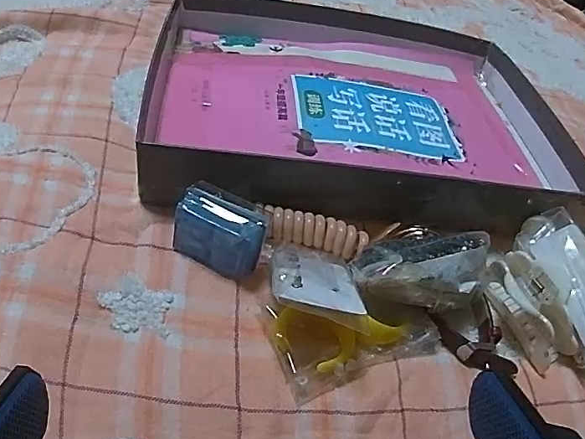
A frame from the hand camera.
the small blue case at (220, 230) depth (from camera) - 241 millimetres
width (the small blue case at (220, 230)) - 44 millimetres
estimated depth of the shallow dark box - 276 millimetres
